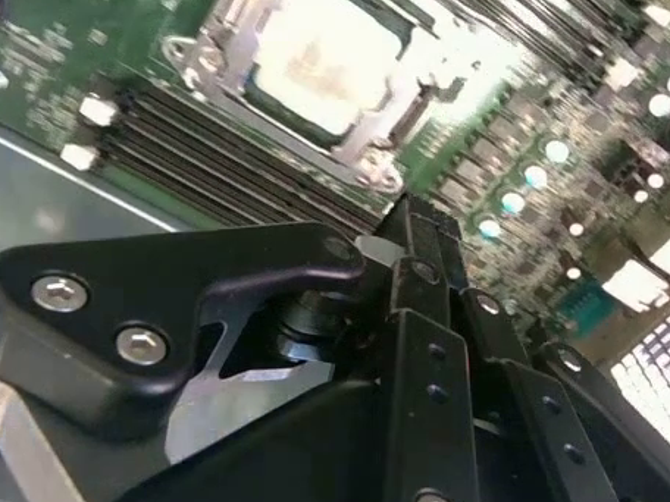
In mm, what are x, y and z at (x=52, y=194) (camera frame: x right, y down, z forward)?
(-111, -22, 237)

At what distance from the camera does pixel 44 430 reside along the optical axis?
0.227 feet

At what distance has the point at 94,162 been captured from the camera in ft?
0.743

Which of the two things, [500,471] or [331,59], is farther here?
[331,59]

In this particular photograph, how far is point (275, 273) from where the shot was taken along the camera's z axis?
9.9 cm

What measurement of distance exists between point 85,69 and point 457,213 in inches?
6.13

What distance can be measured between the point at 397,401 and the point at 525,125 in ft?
0.578

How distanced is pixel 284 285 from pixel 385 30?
0.135 m

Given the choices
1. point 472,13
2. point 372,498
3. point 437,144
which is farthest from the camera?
point 437,144

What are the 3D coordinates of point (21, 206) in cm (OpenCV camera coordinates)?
(-12.4, -1.8, 24.0)

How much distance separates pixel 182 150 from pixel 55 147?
0.169ft

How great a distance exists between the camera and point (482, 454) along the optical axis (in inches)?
3.36

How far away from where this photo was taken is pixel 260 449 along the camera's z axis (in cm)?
7.1

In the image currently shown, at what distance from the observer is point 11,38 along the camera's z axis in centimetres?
22.0

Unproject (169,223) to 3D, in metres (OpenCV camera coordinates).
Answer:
(-0.069, -0.011, 0.251)

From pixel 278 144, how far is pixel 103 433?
0.177 meters

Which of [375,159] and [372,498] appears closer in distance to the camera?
[372,498]

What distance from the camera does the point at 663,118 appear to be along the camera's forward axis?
22.1 cm

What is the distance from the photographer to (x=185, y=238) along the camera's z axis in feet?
0.314

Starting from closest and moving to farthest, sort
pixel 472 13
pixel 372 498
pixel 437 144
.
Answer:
1. pixel 372 498
2. pixel 472 13
3. pixel 437 144

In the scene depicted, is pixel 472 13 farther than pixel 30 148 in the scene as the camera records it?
No

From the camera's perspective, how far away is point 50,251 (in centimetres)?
8.0

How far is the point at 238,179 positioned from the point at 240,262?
0.492ft
